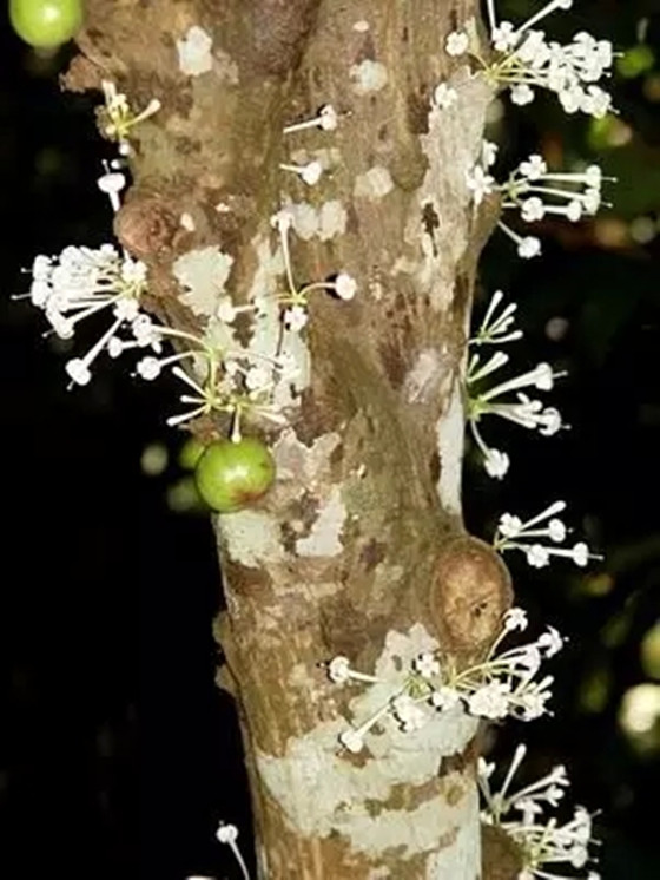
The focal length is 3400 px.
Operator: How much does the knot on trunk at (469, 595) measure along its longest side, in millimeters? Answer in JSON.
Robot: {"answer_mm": 26}
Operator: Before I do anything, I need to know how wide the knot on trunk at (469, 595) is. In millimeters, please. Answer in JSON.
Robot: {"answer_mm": 18}
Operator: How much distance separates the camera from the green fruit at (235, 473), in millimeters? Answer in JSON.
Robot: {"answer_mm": 732}
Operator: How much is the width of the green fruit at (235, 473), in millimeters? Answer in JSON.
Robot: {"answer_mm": 17}
